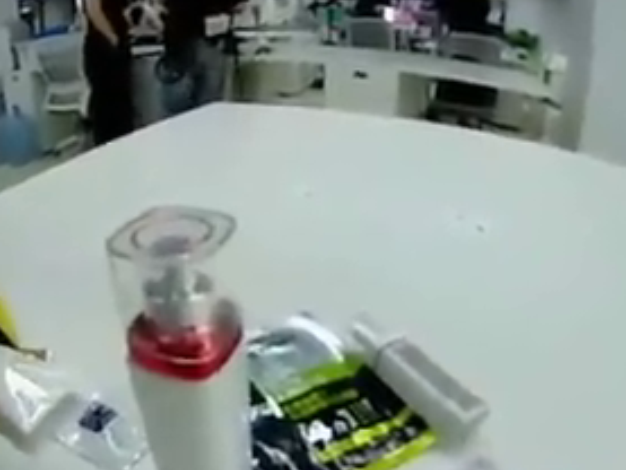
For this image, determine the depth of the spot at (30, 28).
Close to 130.3 inches.
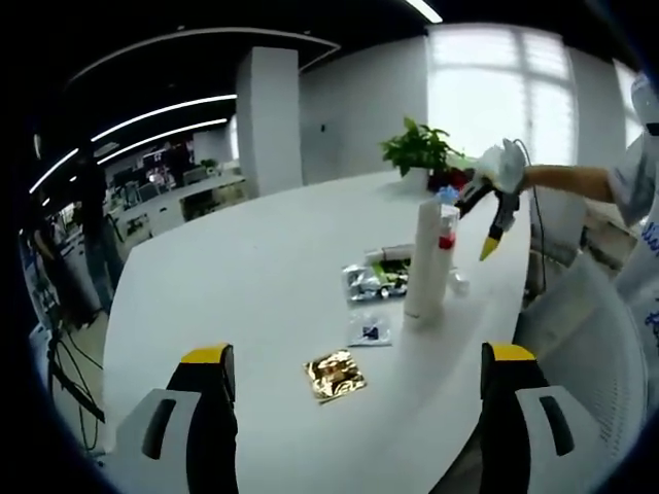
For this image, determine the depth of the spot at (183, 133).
Close to 128.9 inches.
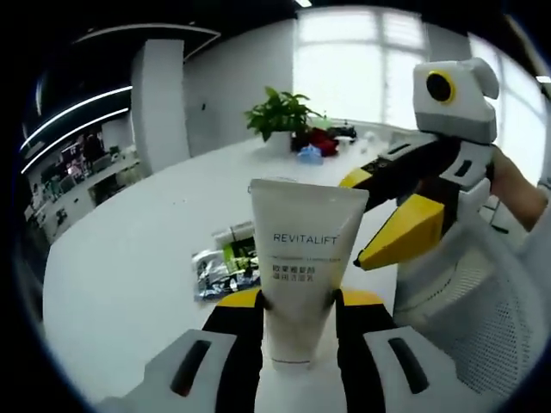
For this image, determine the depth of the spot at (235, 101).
Close to 88.3 inches.
